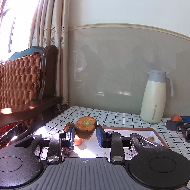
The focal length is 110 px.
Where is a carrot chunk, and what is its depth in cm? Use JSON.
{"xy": [86, 128], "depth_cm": 14.0}
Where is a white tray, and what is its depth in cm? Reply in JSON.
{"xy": [128, 129], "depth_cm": 37.0}
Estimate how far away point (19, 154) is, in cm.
5.7
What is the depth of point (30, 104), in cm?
49.6
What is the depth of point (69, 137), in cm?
10.7
